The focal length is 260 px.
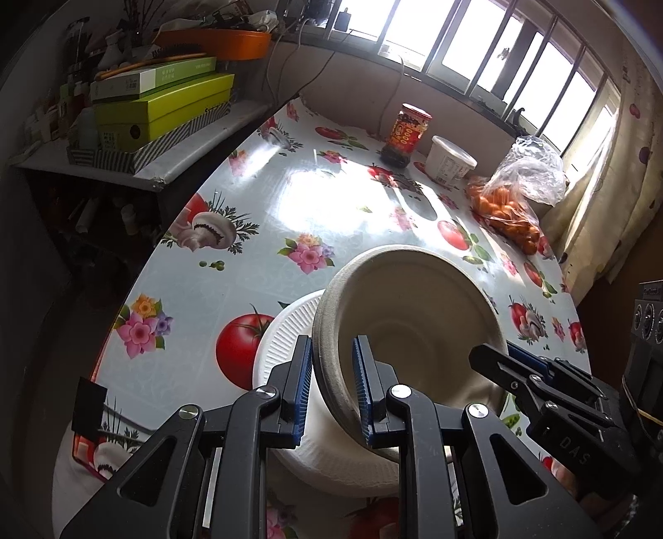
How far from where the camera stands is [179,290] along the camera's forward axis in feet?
0.647

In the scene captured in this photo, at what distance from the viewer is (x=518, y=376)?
10.7cm

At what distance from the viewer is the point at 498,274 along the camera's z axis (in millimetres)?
364

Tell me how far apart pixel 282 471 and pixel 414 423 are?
0.439 ft

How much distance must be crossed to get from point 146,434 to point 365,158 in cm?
53.6

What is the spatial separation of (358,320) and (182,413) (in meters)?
0.117

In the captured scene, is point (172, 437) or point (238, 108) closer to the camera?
point (172, 437)

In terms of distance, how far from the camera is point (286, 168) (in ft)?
1.178

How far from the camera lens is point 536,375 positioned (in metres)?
0.100

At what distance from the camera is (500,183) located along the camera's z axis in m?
0.438

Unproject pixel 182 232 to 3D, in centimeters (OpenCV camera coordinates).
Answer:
(-15.1, -4.6, 22.7)

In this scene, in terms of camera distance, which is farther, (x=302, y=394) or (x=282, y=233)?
(x=282, y=233)

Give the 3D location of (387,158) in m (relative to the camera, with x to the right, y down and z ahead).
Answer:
(0.122, -0.249, 0.482)

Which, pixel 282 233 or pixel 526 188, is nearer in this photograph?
pixel 282 233

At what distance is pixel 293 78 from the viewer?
0.528 m

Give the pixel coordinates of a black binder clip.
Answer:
(89,404)

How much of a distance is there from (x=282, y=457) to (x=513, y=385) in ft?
0.475

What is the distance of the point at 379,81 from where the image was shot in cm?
51.8
